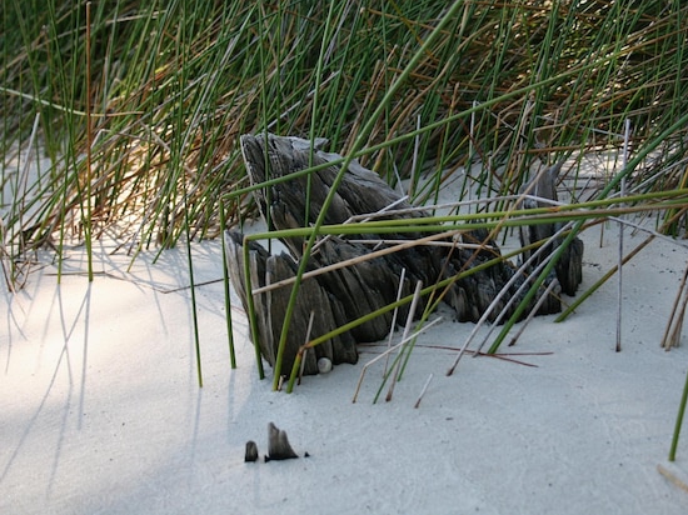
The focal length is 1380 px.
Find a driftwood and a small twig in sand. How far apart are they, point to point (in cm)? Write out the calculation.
Driftwood: at (365, 274), depth ≈ 175.7 cm
Small twig in sand: at (619, 251), depth ≈ 172.0 cm
Difference in the image plane ≈ 31.9 cm
Depth difference = 175.7 - 172.0 = 3.7 cm
Total distance = sqrt(difference in the image plane^2 + depth difference^2) = sqrt(31.9^2 + 3.7^2) = 32.1 cm
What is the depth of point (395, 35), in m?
2.293
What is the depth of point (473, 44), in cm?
230.1
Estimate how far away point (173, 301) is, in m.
1.969
